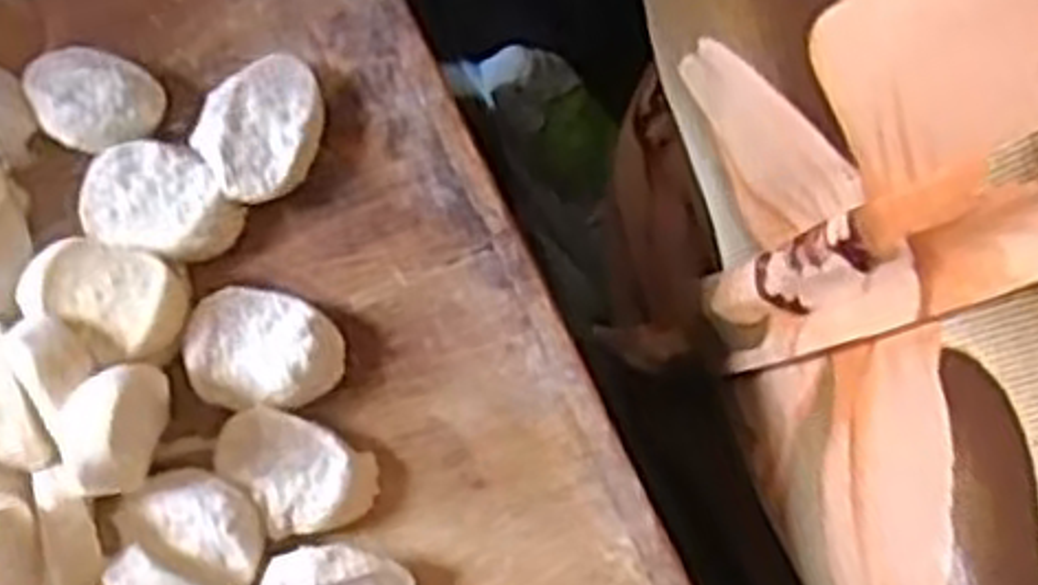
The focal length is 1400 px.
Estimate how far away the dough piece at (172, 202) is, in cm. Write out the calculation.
Endpoints: (78, 210), (245, 211)
Real size: about 3.8 cm
Apparent size = sqrt((245 - 78)^2 + (211 - 210)^2) = 167 px
Depth = focal length * real size / apparent size = 1400 * 3.8 / 167 = 31.9 cm
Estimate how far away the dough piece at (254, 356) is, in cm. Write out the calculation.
Endpoints: (182, 349), (346, 349)
Real size: about 3.6 cm
Apparent size = 346 - 182 = 164 px
Depth = focal length * real size / apparent size = 1400 * 3.6 / 164 = 30.7 cm
